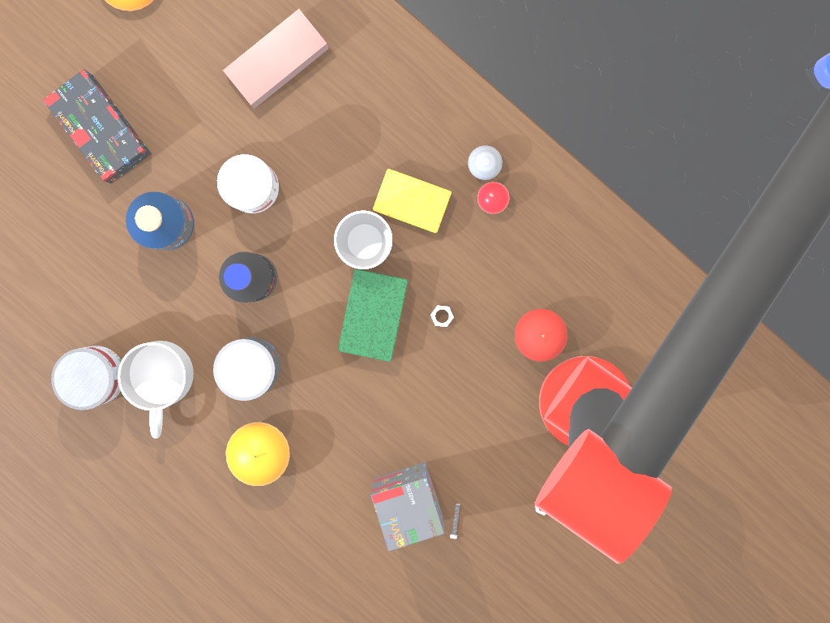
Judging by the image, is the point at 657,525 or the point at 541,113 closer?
the point at 657,525

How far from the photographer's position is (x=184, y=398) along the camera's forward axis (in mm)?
2383

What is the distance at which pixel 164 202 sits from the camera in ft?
7.361

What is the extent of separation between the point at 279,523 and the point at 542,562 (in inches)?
13.20

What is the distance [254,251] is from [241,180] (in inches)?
5.81

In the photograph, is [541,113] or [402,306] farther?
[541,113]

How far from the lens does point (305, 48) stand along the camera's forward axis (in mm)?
2327

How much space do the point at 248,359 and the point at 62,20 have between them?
0.498 metres

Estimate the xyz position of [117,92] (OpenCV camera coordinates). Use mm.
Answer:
(-374, -274, 2378)

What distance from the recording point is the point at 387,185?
2.354m

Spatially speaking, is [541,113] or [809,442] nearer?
[809,442]

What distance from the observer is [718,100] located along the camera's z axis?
3.131 metres

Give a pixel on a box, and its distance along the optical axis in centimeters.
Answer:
[407,506], 219.0 centimeters

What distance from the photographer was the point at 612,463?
1.749 m

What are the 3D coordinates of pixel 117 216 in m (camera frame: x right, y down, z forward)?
(-0.373, -0.120, 2.380)

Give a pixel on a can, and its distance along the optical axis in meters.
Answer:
(86, 377), 2.272 meters

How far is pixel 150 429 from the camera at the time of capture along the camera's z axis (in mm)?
2317

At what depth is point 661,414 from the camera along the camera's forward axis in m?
1.768

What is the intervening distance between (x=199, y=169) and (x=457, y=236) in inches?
13.17
